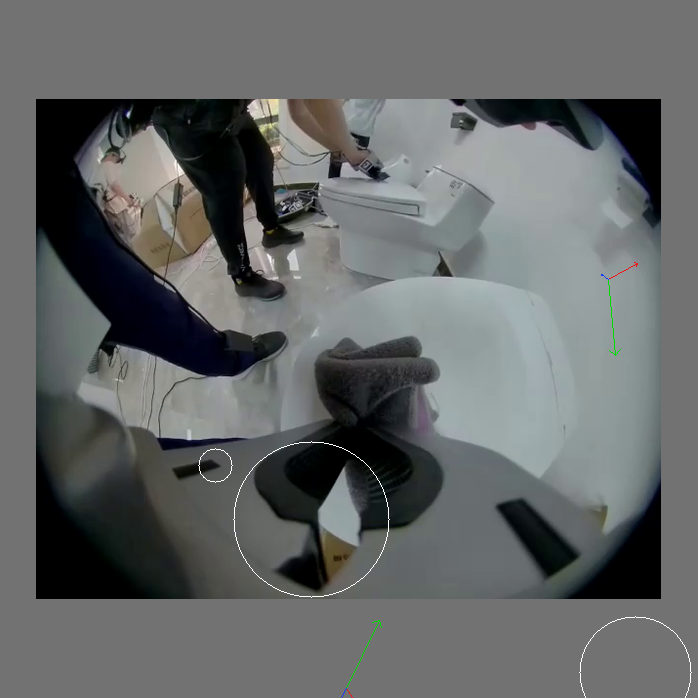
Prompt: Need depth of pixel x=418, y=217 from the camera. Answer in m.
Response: 0.461 metres

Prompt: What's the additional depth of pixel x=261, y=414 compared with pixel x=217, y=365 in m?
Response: 0.152 metres

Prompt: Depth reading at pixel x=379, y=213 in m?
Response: 0.457 metres

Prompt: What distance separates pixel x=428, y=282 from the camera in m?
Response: 0.183 metres

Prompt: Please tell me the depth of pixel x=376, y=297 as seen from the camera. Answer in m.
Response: 0.168 metres

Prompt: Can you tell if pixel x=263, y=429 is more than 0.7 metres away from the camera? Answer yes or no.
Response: no

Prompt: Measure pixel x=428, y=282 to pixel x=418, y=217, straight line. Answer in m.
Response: 0.554 metres

